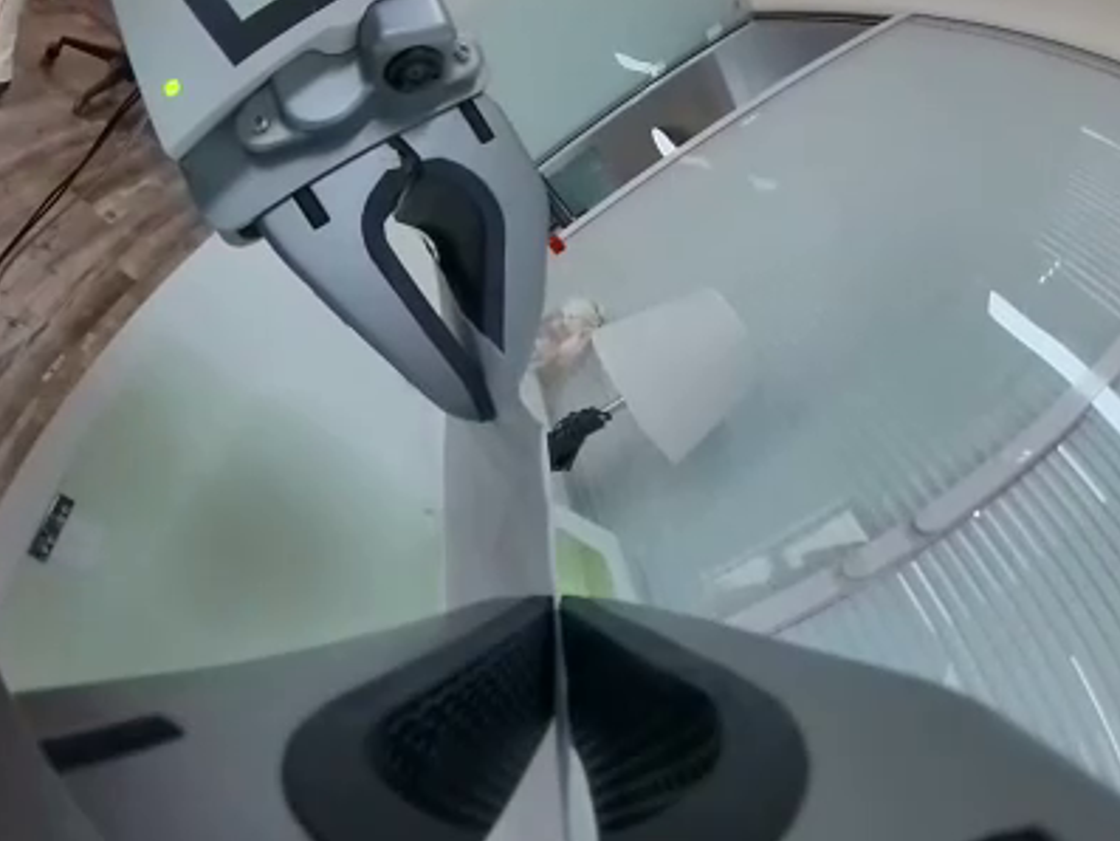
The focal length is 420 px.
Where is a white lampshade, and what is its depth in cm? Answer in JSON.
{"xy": [678, 362], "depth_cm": 41.8}
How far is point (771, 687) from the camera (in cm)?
5.2
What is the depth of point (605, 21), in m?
1.28
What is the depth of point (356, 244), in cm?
12.0
